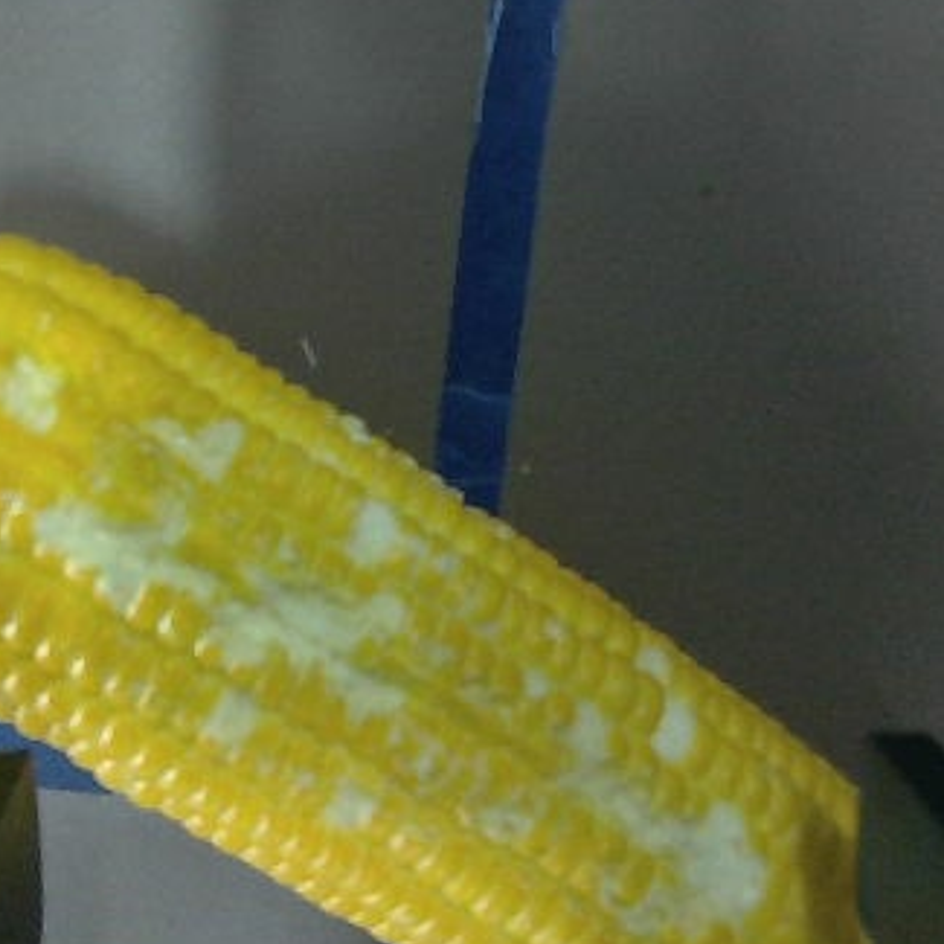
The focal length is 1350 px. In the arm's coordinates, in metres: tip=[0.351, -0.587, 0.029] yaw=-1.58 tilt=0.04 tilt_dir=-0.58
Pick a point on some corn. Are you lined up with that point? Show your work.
Corn: at (326, 666)
Where the gripper would land: (437, 773)
Error right in the image ≈ -0.013 m
Error up in the image ≈ 0.018 m
Image right, in the arm's axes = (cos(yaw), sin(yaw)) = (cos(-1.58), sin(-1.58)) = (-0.009, -1.000)
Image up, in the arm's axes = (-sin(yaw), cos(yaw)) = (1.000, -0.009)
Move = error right * image right + error up * image up = -0.013 * (-0.009, -1.000) + 0.018 * (1.000, -0.009) = (0.018, 0.013) m
Goal = tip + move = (0.351, -0.587) + (0.018, 0.013) = (0.369, -0.574) m
Distance to move = sqrt(0.018^2 + 0.013^2) = 0.022 m
Lined up (within 0.02 m)? 0.022 >= 0.02, so no
